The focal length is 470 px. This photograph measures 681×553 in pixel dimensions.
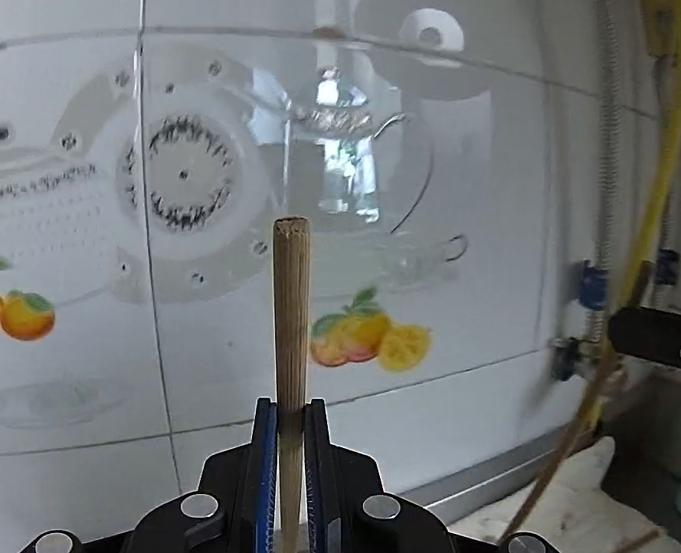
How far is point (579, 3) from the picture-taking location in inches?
14.95

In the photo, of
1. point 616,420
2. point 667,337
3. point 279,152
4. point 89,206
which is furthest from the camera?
point 616,420

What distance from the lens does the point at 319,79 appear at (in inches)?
11.06

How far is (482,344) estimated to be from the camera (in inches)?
15.40

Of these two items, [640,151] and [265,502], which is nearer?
[265,502]

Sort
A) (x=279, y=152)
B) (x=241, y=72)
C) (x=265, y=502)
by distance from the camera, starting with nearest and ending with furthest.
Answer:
(x=265, y=502) → (x=241, y=72) → (x=279, y=152)

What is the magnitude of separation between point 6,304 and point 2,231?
0.042m

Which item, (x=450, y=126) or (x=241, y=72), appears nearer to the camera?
(x=241, y=72)

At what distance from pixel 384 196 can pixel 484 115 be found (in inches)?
4.47

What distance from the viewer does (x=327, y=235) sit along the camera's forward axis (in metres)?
0.305

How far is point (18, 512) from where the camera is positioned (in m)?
0.241

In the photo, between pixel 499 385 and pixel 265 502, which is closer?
pixel 265 502

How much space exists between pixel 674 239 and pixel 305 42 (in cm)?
56.7

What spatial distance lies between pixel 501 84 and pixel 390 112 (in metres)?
0.115

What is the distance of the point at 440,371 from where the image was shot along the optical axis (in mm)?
375

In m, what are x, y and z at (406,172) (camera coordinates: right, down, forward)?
(0.046, -0.072, 0.322)

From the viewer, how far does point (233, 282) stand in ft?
0.927

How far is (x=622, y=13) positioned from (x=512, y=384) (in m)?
0.444

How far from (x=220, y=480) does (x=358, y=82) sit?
27.0cm

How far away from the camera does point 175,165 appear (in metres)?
0.253

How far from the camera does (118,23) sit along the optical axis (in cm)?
21.9

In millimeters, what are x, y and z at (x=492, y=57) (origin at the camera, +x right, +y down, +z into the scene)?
(125, -176, 339)

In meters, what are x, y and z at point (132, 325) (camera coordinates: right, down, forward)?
(-0.122, 0.029, 0.259)
